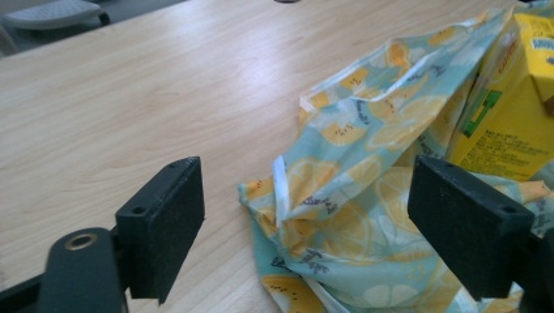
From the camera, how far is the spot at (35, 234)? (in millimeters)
194 mm
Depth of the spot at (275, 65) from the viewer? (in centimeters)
31.4 cm
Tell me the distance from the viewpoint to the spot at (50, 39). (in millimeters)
1391 mm
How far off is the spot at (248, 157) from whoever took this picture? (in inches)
9.2 in
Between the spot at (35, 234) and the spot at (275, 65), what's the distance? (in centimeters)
25.5 cm
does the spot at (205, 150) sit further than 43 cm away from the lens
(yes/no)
no
